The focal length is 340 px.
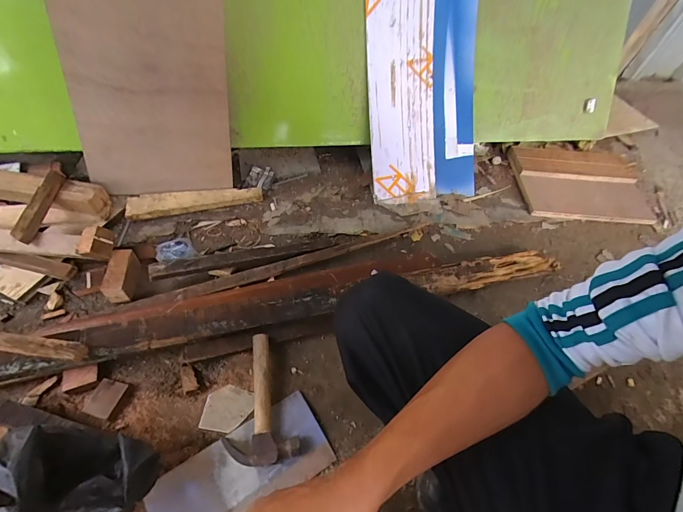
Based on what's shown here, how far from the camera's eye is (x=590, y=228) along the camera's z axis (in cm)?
99.9

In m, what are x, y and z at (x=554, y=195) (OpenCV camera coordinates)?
(0.647, -0.184, 1.030)

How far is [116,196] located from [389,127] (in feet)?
2.374

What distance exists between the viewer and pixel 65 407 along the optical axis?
1.951ft

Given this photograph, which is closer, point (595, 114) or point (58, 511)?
point (58, 511)

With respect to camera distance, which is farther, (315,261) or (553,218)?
(553,218)

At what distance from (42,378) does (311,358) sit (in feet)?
1.589

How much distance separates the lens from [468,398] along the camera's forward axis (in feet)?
0.976

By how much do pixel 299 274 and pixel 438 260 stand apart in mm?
342

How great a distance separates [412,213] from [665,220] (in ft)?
2.612

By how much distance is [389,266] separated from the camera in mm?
807

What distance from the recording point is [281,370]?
0.664 m

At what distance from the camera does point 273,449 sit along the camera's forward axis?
55.8cm

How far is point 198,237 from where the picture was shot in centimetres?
82.2

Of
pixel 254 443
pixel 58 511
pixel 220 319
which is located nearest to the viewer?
pixel 58 511

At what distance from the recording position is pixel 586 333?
285 mm

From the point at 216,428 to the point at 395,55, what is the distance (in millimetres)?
969

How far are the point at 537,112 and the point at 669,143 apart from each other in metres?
0.767

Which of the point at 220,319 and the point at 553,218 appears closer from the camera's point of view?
the point at 220,319

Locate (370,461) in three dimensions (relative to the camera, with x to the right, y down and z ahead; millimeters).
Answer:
(23, 166, 274)

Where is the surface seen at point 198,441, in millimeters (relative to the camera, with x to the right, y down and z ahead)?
(-249, 323, 592)

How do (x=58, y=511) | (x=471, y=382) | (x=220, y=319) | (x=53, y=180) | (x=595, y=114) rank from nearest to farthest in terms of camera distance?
(x=471, y=382), (x=58, y=511), (x=220, y=319), (x=53, y=180), (x=595, y=114)

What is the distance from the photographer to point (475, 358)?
1.019 ft
